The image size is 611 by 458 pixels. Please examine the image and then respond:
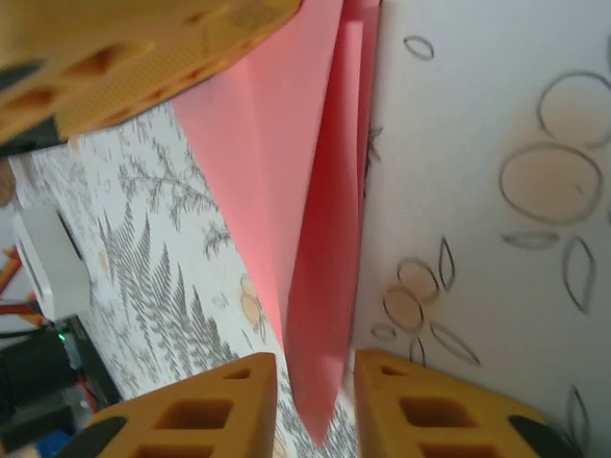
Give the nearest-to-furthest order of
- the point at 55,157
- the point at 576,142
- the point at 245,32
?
the point at 576,142 → the point at 245,32 → the point at 55,157

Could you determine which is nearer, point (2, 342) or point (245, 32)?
point (245, 32)

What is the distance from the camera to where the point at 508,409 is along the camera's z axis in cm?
6.5

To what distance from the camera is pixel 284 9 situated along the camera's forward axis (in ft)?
0.244

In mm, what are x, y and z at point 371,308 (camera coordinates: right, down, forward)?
(14, 17, 89)

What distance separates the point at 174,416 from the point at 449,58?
0.074 m

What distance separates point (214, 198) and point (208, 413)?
2.65 inches

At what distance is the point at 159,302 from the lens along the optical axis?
0.199 metres

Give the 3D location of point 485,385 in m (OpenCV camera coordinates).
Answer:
(0.032, 0.028, 0.072)

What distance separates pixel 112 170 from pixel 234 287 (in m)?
0.108

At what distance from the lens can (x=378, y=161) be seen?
0.250 feet

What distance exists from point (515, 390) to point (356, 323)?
3.6cm

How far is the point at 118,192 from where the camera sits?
0.666 ft

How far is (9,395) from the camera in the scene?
0.375 meters

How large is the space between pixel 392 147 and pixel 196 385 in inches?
2.20

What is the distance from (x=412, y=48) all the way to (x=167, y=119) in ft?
0.324

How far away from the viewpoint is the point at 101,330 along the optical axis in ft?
1.109

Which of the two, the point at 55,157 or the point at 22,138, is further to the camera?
the point at 55,157

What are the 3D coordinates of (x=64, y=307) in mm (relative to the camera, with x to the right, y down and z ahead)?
(-185, 60, 316)

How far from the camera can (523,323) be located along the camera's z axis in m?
0.063

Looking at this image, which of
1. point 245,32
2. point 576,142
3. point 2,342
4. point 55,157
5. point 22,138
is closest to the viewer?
point 576,142

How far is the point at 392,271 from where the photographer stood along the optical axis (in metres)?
0.081

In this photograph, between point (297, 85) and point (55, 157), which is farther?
point (55, 157)
